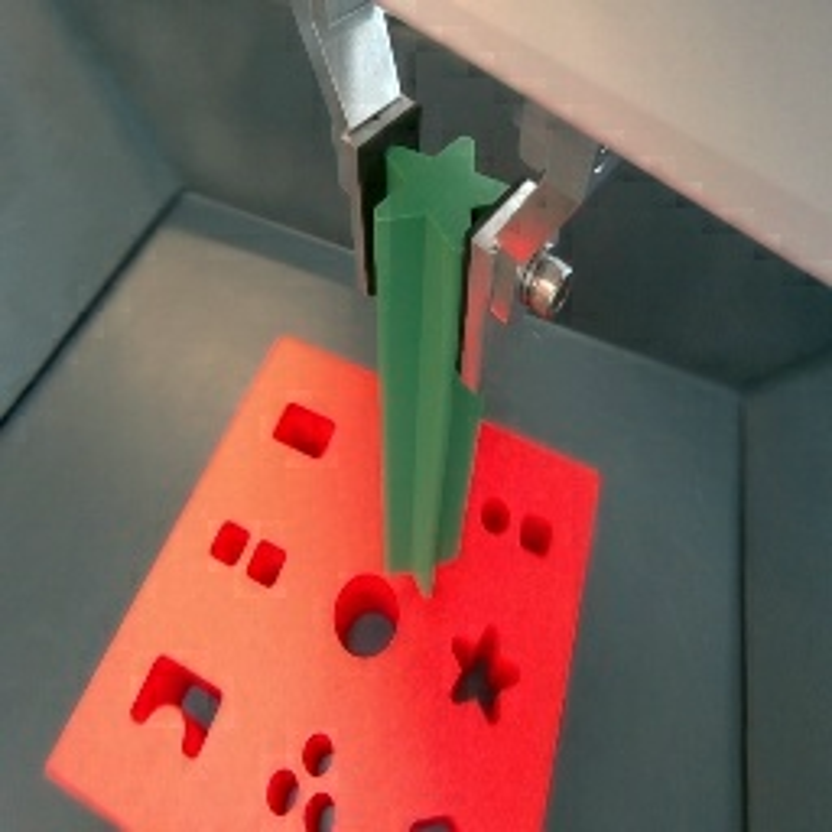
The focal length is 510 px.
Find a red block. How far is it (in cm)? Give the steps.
Position in the image: (245, 687)
Edge pixels: (156, 561), (556, 733)
Size in pixels = sqrt((556 - 156)^2 + (733 - 561)^2) = 435 px
Actual size: about 22.8 cm
Depth = focal length * actual size / size in pixels = 510 * 22.8 / 435 = 26.7 cm
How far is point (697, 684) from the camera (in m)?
0.311
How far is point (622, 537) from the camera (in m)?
0.352
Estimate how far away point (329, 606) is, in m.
0.279
